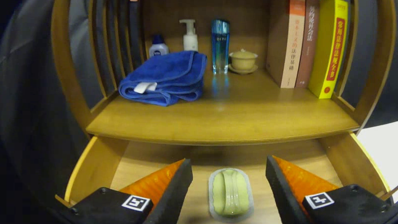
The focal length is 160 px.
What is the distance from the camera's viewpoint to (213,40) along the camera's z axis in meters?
0.430

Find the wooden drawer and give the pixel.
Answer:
(94,165)

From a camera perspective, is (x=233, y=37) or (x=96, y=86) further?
(x=233, y=37)

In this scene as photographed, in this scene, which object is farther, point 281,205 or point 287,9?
point 287,9

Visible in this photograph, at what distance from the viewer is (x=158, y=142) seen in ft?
0.828

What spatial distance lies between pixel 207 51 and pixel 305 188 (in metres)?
0.509

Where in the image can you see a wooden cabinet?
[67, 61]

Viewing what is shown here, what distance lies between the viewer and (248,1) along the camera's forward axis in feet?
1.230

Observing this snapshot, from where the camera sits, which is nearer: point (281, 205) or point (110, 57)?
point (281, 205)

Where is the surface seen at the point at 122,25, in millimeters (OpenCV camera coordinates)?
(-222, -256, 350)

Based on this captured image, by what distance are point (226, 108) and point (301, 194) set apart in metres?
0.248

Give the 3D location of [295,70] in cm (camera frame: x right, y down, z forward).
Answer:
(23.2, -11.5, 33.6)

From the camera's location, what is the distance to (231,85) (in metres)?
0.402

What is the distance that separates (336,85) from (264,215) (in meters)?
0.356

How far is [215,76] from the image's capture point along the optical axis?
18.25 inches

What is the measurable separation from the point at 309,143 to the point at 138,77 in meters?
0.444

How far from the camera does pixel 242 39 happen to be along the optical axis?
0.462 metres

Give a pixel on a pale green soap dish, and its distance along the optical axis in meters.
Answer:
[230, 194], 0.241 meters

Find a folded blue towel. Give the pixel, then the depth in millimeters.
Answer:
(164,78), 329 millimeters

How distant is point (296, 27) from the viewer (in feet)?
0.885

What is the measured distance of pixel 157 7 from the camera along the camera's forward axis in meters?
0.417
